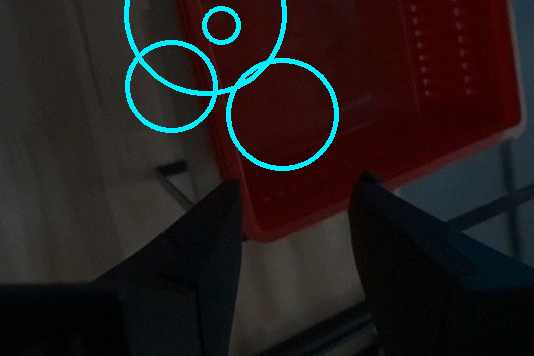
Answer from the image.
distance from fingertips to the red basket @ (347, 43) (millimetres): 143
